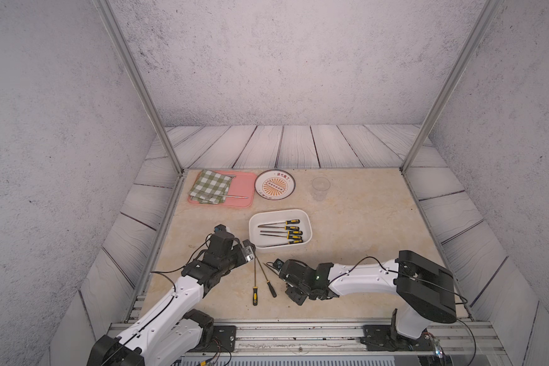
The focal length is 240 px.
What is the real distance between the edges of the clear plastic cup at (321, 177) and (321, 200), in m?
0.110
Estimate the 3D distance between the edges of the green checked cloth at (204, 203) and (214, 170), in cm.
18.5
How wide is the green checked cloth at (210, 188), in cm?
17.3
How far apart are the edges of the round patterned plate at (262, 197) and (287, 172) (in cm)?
18.7
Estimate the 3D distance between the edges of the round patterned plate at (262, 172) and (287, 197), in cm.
19.1
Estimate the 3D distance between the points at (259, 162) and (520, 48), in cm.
100.0
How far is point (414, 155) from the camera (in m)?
1.176
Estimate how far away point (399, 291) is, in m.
0.447
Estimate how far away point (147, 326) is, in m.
0.450
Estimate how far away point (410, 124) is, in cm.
107.8
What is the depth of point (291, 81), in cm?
93.3
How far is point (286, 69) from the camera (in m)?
0.898
